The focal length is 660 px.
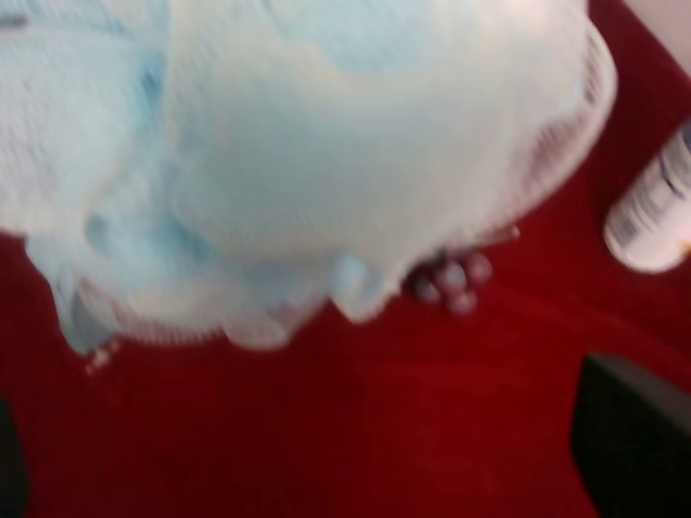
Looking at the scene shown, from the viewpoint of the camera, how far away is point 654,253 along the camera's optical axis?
0.380m

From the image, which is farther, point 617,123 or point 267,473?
point 617,123

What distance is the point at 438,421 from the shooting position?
1.180 feet

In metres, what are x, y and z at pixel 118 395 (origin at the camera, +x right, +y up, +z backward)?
(-0.125, -0.066, -0.358)

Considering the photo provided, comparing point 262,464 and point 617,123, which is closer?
point 262,464

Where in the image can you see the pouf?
[292, 163]

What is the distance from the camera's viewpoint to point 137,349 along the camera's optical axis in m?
0.370

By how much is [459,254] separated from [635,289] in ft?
0.359

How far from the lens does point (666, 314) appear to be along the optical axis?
1.287ft

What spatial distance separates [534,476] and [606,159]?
21.4 cm

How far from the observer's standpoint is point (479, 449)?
1.162ft

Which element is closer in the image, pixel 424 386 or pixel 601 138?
pixel 424 386

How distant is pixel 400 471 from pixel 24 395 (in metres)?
0.203

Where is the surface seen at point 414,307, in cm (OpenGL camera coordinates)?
(3.7, -2.0, -38.8)

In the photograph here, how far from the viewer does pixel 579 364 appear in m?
0.376

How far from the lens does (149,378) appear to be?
36.3 cm

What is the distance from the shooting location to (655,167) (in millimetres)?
336

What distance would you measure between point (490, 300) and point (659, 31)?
0.860 ft
